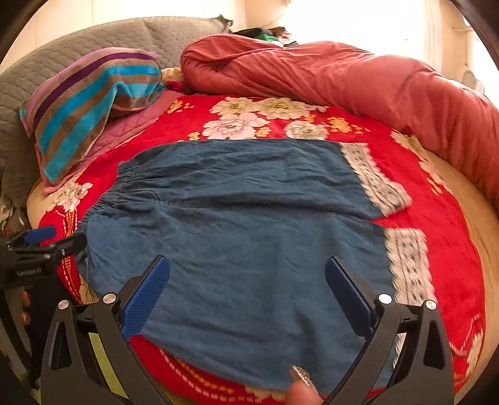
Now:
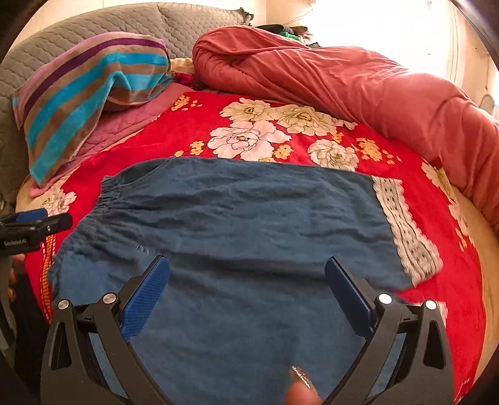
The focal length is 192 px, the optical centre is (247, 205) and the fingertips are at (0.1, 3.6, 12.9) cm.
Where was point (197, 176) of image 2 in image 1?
[196, 152]
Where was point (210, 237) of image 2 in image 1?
[209, 186]
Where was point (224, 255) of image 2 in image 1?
[220, 194]
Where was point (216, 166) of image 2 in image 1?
[211, 144]
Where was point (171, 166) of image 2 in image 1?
[175, 148]
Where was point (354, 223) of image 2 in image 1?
[323, 173]
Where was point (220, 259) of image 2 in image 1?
[217, 197]
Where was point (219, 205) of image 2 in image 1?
[214, 168]
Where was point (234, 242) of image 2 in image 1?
[227, 187]
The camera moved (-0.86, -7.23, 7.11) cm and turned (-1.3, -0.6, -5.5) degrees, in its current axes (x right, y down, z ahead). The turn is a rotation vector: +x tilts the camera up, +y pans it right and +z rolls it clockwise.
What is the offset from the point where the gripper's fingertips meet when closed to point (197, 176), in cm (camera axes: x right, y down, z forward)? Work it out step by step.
In image 1: (196, 152)
Lens distortion: too large to triangulate
Depth ≈ 26.6 cm
Right of the camera ≈ -7.2 cm
Down from the camera ≈ -4.1 cm
Offset = (right, down, depth) − fingertips = (-7.2, -4.1, 26.6) − (0.1, 3.6, 12.9) = (-7.3, -7.7, 13.7) cm
If I closed now, would that point be between the fingertips? no
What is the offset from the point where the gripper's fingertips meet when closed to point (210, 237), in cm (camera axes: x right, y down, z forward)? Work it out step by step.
In image 1: (209, 186)
Lens distortion: small
Without the rotation = (209, 186) rotated by (1.3, 0.6, 5.5) degrees = (213, 178)
Shift in y = 178 − 237 = -59 px
Pixels from centre = 178 − 205 = -27 px
Depth = (focal length × move down − pixels from centre × move ahead) ÷ shift = (192 × (-7.23) − (-27) × 7.11) ÷ (-59) = (-1388.16 − (-191.97)) ÷ (-59) = -1196.19 ÷ (-59) = 20.3 cm
Right of the camera = (x − centre x) × depth ÷ focal length = (210 − 247) × 20.3 ÷ 192 = -3.9 cm
Down from the camera = (y − centre y) × depth ÷ focal length = (237 − 205) × 20.3 ÷ 192 = 3.4 cm
Offset = (right, down, depth) − fingertips = (-3.9, 3.4, 20.3) − (0.1, 3.6, 12.9) = (-4.0, -0.2, 7.4) cm
If I closed now, would that point be between the fingertips? no
